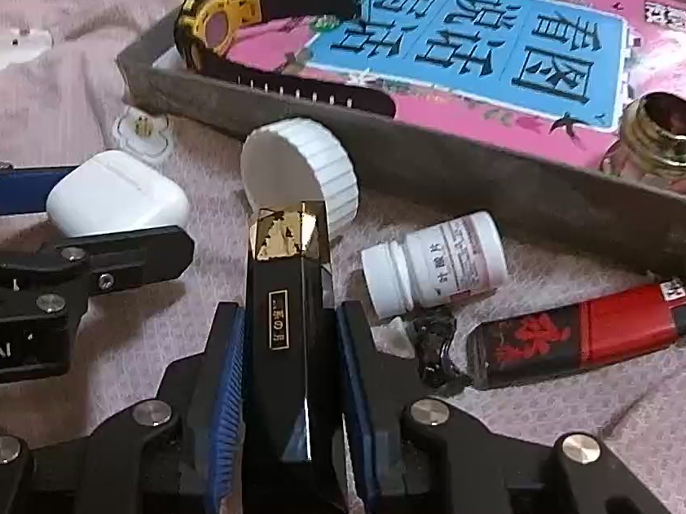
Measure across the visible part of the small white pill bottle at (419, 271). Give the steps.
True size ≈ 4.7 cm
Edge pixels: (364, 287), (502, 247)
Size in pixels = √((502 - 364)² + (287 - 247)²) = 144 px
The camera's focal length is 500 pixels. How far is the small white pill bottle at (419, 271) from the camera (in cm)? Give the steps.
Distance = focal length × true size / size in pixels = 500 × 4.7 / 144 = 16.3 cm
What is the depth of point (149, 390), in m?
0.160
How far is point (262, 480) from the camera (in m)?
0.086
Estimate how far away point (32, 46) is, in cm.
36.4
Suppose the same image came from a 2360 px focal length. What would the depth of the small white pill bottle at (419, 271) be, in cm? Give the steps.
Distance = focal length × true size / size in pixels = 2360 × 4.7 / 144 = 77.0 cm
